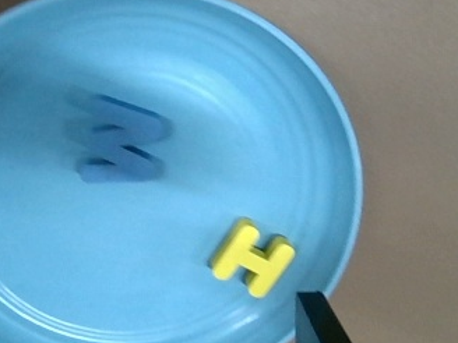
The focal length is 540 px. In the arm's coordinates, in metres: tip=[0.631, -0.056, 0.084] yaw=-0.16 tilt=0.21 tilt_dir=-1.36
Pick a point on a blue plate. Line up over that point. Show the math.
Blue plate: pixel (104, 304)
Spot straight below the gripper: (132, 184)
Offset right in the picture ≈ -0.016 m
Offset up in the picture ≈ -0.064 m
Picture right, in the arm's axes = (cos(yaw), sin(yaw)) = (cos(-0.16), sin(-0.16)) = (0.987, -0.159)
Picture up, in the arm's axes = (-sin(yaw), cos(yaw)) = (0.159, 0.987)
Move = offset right * picture right + offset up * picture up = -0.016 * (0.987, -0.159) + (-0.064) * (0.159, 0.987) = (-0.026, -0.061) m
New position = tip + move = (0.631, -0.056) + (-0.026, -0.061) = (0.605, -0.117) m
Distance to move = sqrt((-0.026)^2 + (-0.061)^2) = 0.066 m
Lined up before moving (within 0.02 m)? 0.066 >= 0.02, so no
